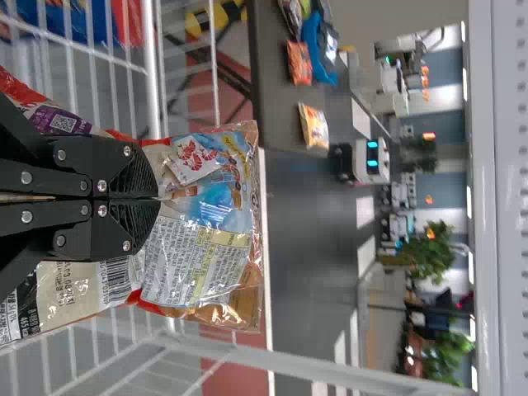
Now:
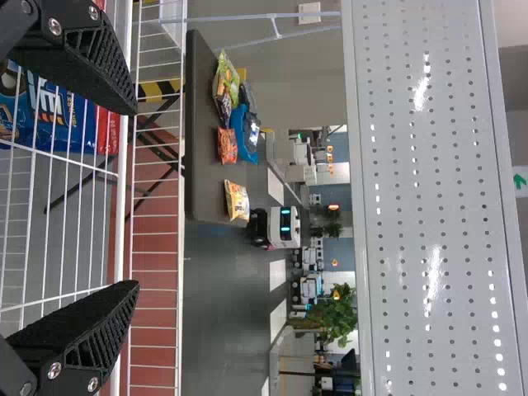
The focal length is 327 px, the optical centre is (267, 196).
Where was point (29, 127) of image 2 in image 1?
[31, 12]
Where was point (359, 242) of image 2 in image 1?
[479, 123]
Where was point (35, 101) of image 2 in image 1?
out of view
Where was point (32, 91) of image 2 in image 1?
out of view
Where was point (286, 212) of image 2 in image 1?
[373, 145]
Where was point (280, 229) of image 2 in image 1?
[367, 163]
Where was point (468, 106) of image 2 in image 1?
out of view
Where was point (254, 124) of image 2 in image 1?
[330, 36]
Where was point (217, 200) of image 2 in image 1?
[291, 125]
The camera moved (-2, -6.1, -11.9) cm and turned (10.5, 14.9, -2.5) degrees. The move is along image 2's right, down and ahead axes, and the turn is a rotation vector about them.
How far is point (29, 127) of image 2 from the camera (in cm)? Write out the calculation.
Match in image 1: (31, 12)
Lens distortion: small
Corrected for the turn = (31, 12) rotated by (-10.5, -14.9, 2.5) degrees = (-87, 36)
Disparity in x = -87 - 29 = -116 px
Pixels from centre = -87 - 267 = -354 px
Depth = (focal length × move right - pixels from centre × move ahead) / disparity = (327 × (-2) - (-354) × (-11.9)) / (-116) = (-654 - 4212.6) / (-116) = -4866.6 / (-116) = 42.0 cm
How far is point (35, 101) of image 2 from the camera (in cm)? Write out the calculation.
Match in image 1: out of view, so can't triangulate
Estimated depth ≈ 42.3 cm
